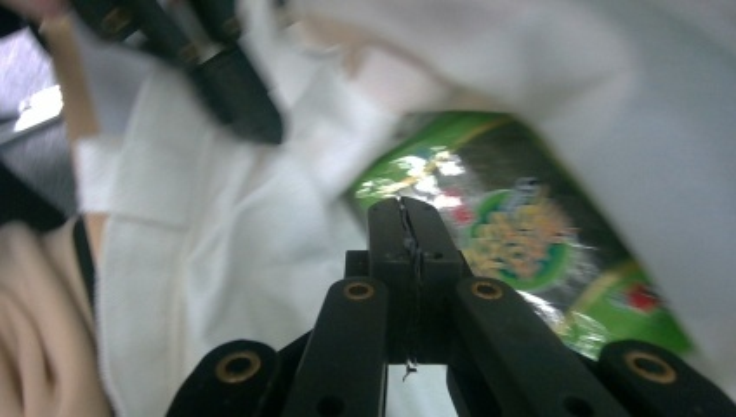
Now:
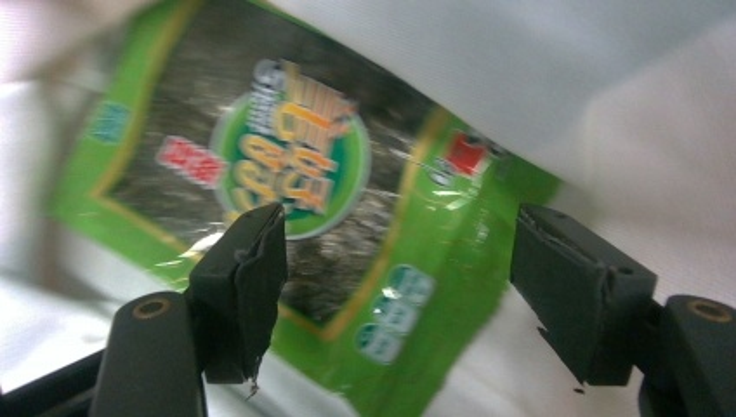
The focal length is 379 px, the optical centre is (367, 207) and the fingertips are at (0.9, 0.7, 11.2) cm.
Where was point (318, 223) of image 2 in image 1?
[520, 286]
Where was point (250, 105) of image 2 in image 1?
[506, 196]
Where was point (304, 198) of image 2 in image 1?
[517, 266]
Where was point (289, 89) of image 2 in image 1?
[536, 199]
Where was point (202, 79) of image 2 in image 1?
[483, 166]
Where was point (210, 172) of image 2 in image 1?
[462, 220]
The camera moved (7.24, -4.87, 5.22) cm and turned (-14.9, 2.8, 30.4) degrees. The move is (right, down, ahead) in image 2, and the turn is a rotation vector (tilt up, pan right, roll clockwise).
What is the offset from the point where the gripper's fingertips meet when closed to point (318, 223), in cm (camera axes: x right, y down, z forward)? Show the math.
Same point in image 1: (520, 286)
Lens distortion: small
Without the rotation = (520, 286) rotated by (14.9, -2.8, -30.4) degrees = (494, 108)
Shift in x = 494 - 318 = 176 px
Pixels from centre = 494 - 367 = 127 px
Depth = (focal length * move right - pixels from centre * move ahead) / shift = (379 * 7.24 - 127 * 5.22) / 176 = (2743.96 - 662.94) / 176 = 2081.02 / 176 = 11.8 cm
Right of the camera = (x - centre x) * depth / focal length = (318 - 367) * 11.8 / 379 = -1.5 cm
Down from the camera = (y - centre y) * depth / focal length = (223 - 207) * 11.8 / 379 = 0.5 cm
From the fingertips = (right, down, depth) - fingertips = (-1.5, 0.5, 11.8) - (0.9, 0.7, 11.2) = (-2.4, -0.2, 0.6) cm
If I closed now, would that point be between the fingertips? maybe
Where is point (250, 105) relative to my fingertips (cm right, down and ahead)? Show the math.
Same point in image 1: (506, 196)
Lens distortion: small
Without the rotation = (506, 196) rotated by (14.9, -2.8, -30.4) degrees = (442, 31)
Shift in x = 442 - 250 = 192 px
Pixels from centre = 442 - 367 = 75 px
Depth = (focal length * move right - pixels from centre * move ahead) / shift = (379 * 7.24 - 75 * 5.22) / 192 = (2743.96 - 391.5) / 192 = 2352.46 / 192 = 12.3 cm
Right of the camera = (x - centre x) * depth / focal length = (250 - 367) * 12.3 / 379 = -3.8 cm
Down from the camera = (y - centre y) * depth / focal length = (105 - 207) * 12.3 / 379 = -3.3 cm
From the fingertips = (right, down, depth) - fingertips = (-3.8, -3.3, 12.3) - (0.9, 0.7, 11.2) = (-4.7, -4.0, 1.1) cm
If I closed now, would that point be between the fingertips? no
